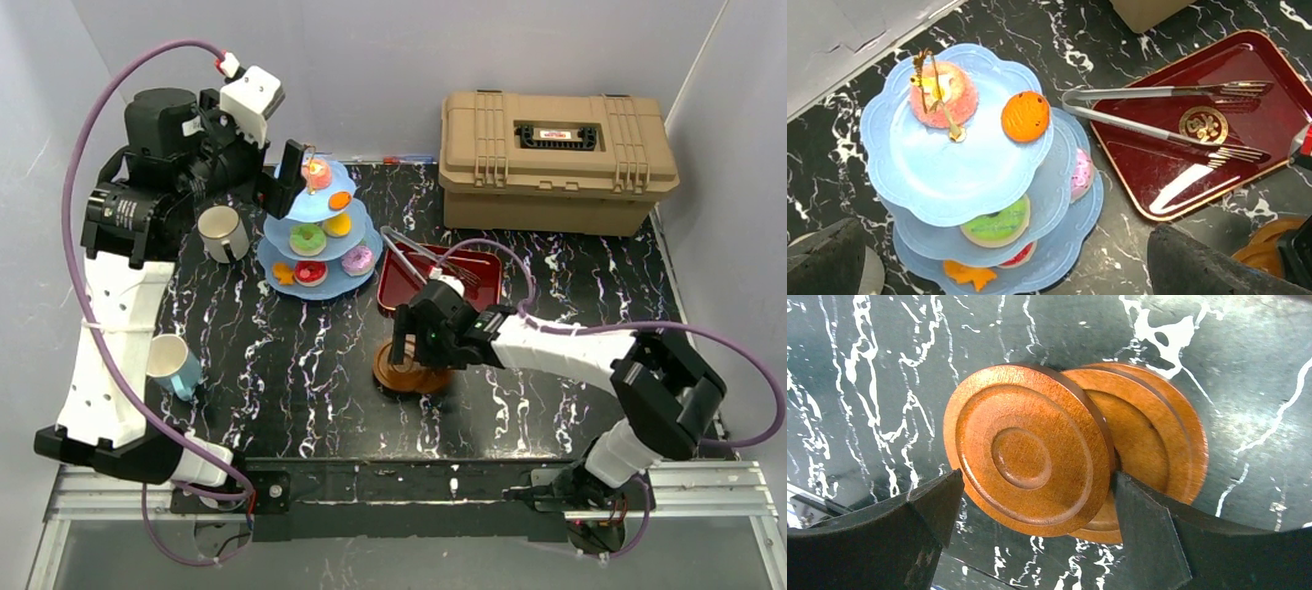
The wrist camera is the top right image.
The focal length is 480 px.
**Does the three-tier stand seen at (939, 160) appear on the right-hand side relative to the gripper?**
No

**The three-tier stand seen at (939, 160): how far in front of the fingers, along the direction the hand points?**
17.2 cm

